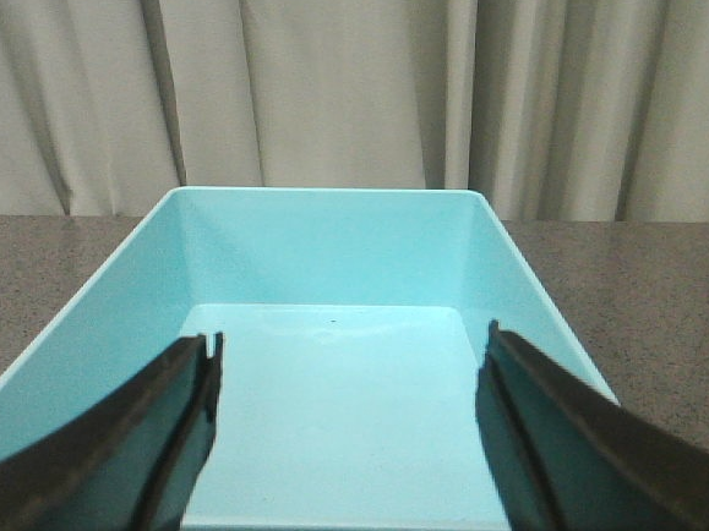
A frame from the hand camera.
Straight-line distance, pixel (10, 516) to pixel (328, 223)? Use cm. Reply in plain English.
Roughly 41.1 centimeters in a straight line.
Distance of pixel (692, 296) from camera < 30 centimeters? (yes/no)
no
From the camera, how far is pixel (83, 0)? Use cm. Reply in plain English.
Looks like 56.8 centimeters.
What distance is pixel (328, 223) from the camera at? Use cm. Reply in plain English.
Depth: 46.7 centimeters.
